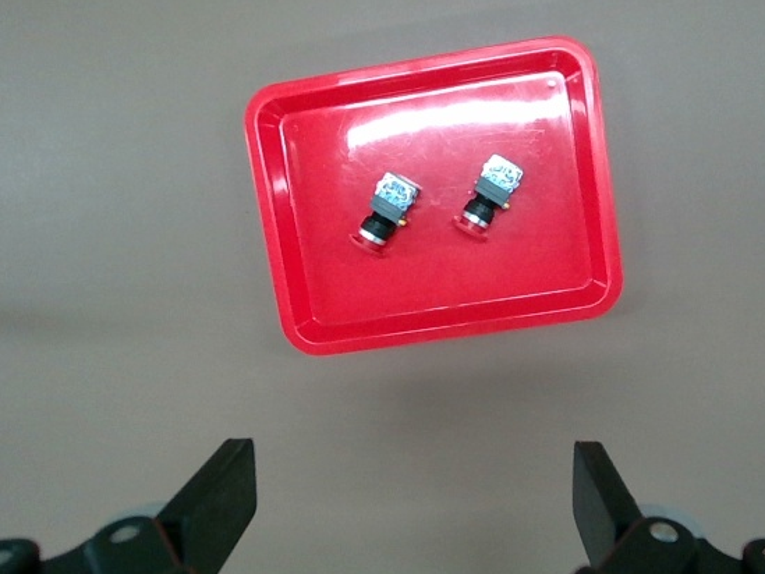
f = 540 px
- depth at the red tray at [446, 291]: 0.545 m
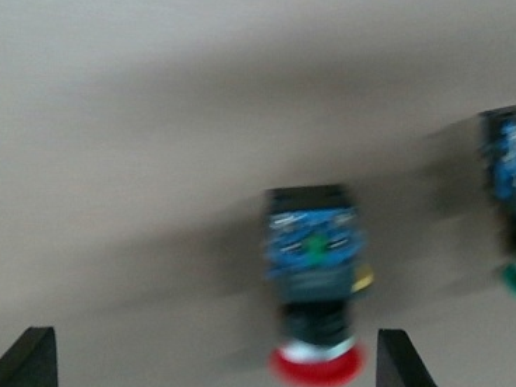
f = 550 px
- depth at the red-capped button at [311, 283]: 0.210 m
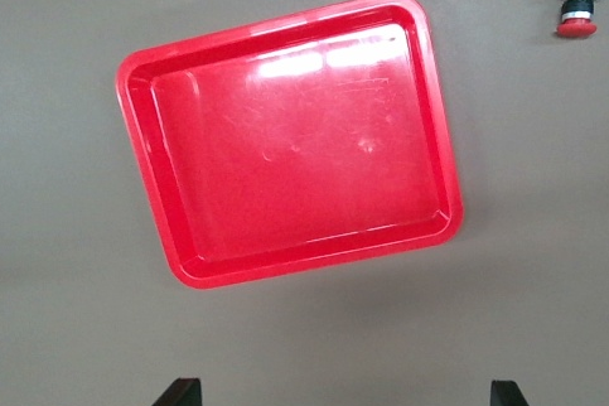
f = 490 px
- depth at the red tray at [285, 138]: 0.538 m
